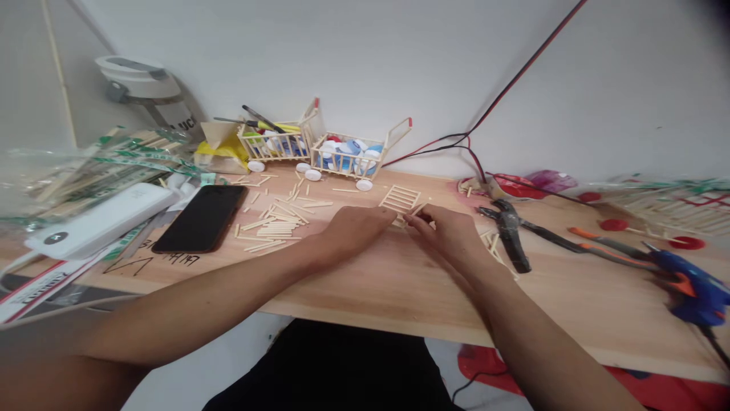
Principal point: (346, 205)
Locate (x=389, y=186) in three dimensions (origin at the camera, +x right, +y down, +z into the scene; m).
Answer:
(0.094, -0.054, 0.392)

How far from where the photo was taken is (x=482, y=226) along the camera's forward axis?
34.5 cm

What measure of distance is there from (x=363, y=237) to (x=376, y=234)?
0.022m

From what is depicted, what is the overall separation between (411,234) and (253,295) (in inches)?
9.79

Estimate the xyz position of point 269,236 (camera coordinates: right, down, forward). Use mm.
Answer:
(-119, 63, 279)

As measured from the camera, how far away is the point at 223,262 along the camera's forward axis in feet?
0.799

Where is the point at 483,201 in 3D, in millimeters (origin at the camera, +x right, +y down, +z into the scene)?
(298, -11, 392)

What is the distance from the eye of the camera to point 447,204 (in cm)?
37.3

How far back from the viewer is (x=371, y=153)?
0.337 m

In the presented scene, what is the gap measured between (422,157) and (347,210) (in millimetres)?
276

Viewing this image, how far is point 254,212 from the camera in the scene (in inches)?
12.16

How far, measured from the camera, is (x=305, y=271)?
8.15 inches

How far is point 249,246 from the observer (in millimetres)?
264

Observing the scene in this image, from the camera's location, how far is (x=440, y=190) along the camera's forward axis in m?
0.407

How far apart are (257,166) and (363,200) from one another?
0.234 meters

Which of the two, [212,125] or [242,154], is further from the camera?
[242,154]

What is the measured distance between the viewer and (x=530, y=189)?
39.8 cm

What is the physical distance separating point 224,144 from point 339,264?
0.350m

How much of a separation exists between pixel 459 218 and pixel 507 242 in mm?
161
